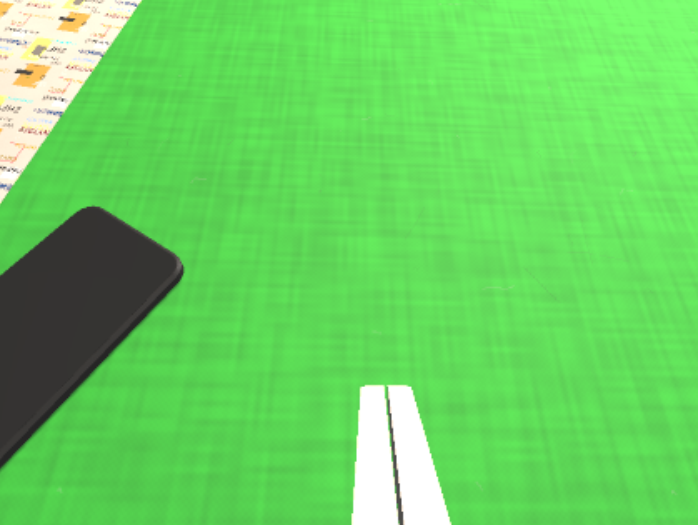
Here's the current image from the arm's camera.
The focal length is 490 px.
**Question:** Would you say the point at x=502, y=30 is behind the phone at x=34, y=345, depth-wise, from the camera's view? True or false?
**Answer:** True

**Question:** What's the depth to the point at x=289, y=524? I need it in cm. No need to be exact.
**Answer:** It's about 19 centimetres away.

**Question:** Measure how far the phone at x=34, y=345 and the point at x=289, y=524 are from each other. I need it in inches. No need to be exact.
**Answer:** Best guess: 5 inches.

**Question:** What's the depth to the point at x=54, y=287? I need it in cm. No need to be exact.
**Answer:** Somewhere near 23 centimetres.

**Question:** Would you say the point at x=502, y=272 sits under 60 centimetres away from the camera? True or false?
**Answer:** True

